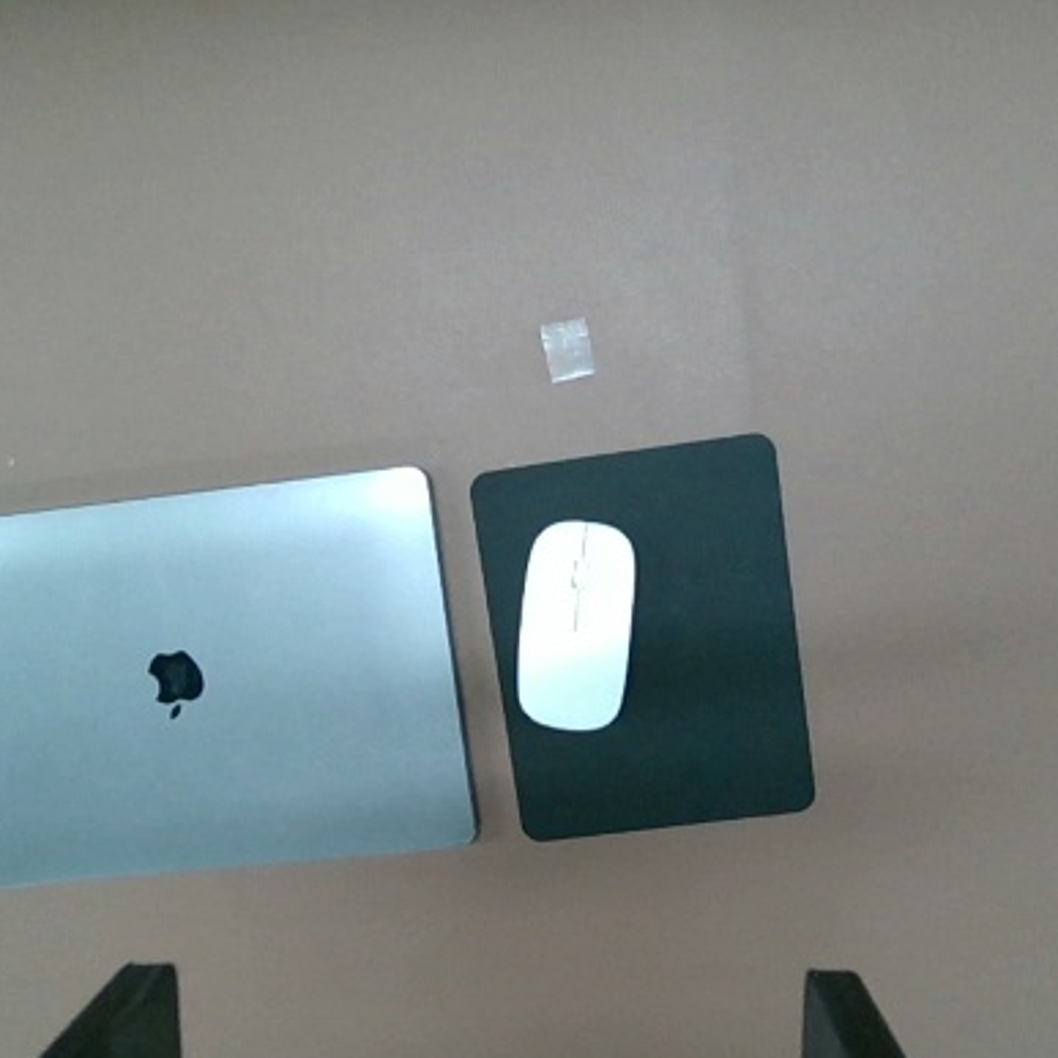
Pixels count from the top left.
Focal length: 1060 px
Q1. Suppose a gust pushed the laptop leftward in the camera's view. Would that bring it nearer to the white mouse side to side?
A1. no

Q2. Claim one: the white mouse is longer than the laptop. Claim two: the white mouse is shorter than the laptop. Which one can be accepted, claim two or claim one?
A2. claim two

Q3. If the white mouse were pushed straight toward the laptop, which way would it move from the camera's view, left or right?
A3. left

